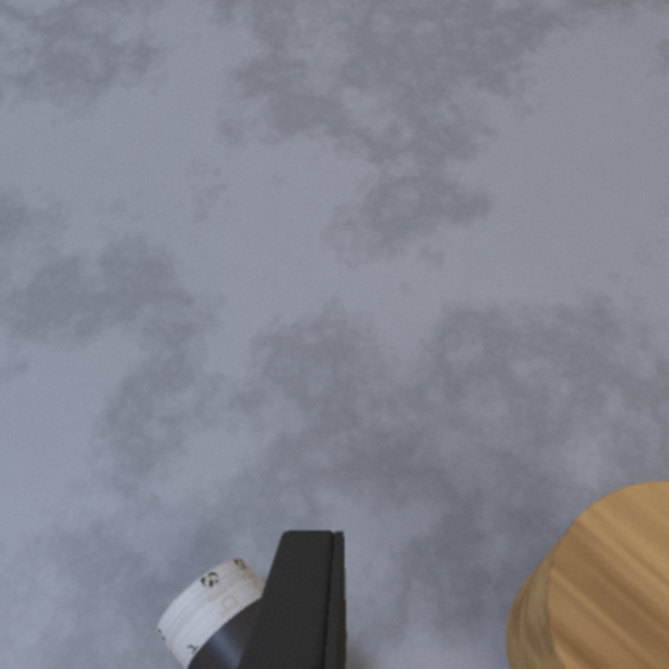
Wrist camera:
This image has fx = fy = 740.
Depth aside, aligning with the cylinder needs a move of 1.3 in right and 1.4 in down.
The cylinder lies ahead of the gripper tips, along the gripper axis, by 1.4 in.
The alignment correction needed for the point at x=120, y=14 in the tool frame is 5.8 in left and 4.8 in up.
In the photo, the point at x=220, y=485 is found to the left of the gripper.
